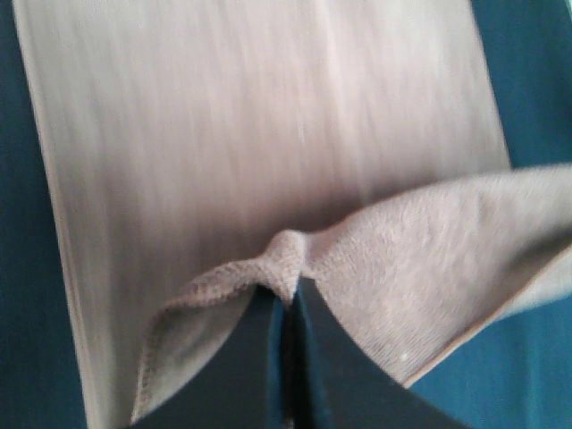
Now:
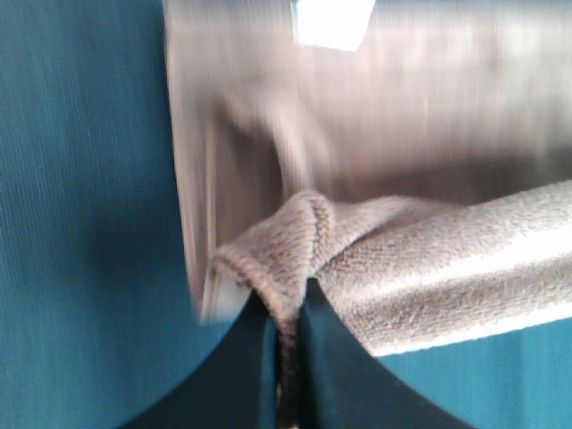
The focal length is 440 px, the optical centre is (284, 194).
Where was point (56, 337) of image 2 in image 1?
out of view
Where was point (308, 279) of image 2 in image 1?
moved
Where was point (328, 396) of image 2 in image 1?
on the gripper
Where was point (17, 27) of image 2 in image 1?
out of view
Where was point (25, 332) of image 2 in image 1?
out of view
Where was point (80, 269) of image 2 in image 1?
out of view
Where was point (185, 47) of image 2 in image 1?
out of view
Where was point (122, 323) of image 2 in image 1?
out of view
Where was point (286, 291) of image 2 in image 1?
moved
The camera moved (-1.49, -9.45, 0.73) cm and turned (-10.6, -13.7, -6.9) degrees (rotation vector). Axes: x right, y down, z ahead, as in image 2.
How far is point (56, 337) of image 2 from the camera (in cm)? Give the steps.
Same point in image 1: out of view, so can't triangulate
Estimated depth ≈ 17.7 cm
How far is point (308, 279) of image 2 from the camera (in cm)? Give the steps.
Same point in image 1: it moved, so can't triangulate
Estimated depth ≈ 11.5 cm
